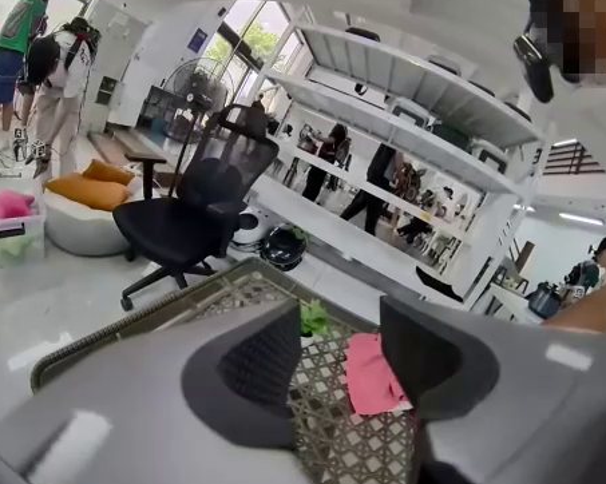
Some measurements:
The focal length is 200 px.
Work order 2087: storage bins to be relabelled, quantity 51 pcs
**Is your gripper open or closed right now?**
It is open.

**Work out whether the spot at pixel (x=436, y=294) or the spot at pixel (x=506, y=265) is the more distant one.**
the spot at pixel (x=506, y=265)

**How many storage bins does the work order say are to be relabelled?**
The work order says 51 pcs are to be relabelled.

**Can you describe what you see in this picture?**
My open gripper is above a patterned surface with a pink item and something green on it, in a bright room with a black office chair, white shelving and several people in the background.

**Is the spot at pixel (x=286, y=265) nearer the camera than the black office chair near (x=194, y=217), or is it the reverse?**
the black office chair near (x=194, y=217)

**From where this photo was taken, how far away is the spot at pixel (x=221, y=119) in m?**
approx. 1.06 m

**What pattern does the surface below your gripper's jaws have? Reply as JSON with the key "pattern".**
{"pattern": "geometric lattice"}

